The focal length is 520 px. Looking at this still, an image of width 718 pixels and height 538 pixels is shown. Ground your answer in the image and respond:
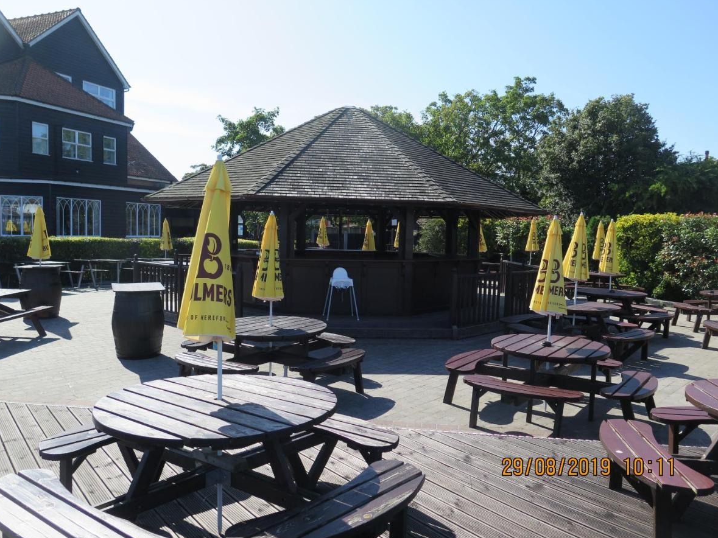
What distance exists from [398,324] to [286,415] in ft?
25.9

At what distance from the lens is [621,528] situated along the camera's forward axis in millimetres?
3503

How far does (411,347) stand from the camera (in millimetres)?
9522

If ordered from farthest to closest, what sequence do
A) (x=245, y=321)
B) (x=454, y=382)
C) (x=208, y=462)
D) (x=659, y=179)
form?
(x=659, y=179), (x=245, y=321), (x=454, y=382), (x=208, y=462)

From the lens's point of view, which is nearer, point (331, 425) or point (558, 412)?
point (331, 425)

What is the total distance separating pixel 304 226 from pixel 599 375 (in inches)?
399

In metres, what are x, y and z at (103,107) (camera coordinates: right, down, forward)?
(-12.70, -8.05, 26.02)

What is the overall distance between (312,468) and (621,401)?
3385 millimetres

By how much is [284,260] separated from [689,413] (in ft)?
27.5

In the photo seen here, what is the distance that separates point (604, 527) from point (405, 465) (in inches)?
57.1

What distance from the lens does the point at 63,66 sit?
26.2 metres

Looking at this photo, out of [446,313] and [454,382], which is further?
[446,313]

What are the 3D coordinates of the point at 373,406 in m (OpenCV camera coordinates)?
(0.16, 1.61, 6.14)

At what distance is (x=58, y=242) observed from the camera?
1874 centimetres

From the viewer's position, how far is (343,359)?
20.6 ft

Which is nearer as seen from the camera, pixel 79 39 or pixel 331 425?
pixel 331 425

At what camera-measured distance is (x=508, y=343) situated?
6.20m

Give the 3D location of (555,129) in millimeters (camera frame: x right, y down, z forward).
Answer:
(11266, -7973, 29953)

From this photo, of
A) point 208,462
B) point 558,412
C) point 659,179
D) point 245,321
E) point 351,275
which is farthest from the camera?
point 659,179

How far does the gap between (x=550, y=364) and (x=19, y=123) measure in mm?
23346

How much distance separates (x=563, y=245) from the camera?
21.1 m

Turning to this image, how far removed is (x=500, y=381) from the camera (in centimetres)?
563

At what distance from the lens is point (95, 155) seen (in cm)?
2531
